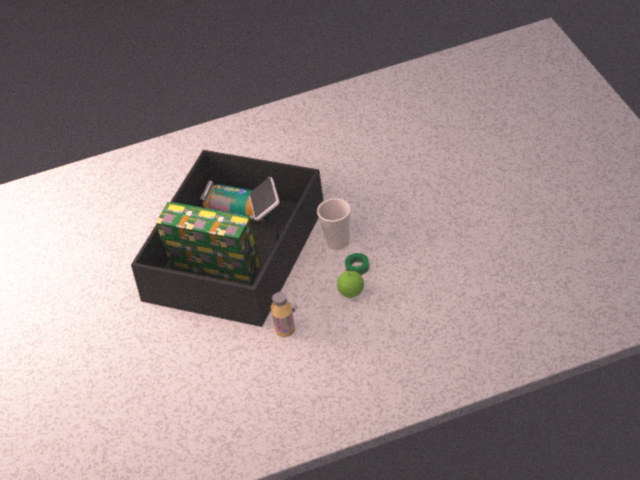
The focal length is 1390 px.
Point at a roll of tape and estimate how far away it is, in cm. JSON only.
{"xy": [355, 259], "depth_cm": 317.3}
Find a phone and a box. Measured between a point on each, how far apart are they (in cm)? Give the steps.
Phone: pixel (264, 198), depth ≈ 318.5 cm
Box: pixel (209, 243), depth ≈ 308.6 cm
Gap across the image ≈ 15.7 cm
Depth gap = 318.5 - 308.6 = 9.9 cm
Straight-line distance = √(gap across the image² + depth gap²) = √(15.7² + 9.9²) = 18.6 cm
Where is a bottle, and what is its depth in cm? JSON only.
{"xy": [282, 315], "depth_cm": 298.9}
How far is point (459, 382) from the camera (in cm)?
289.8
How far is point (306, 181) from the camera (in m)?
3.273
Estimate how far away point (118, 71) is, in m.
5.161
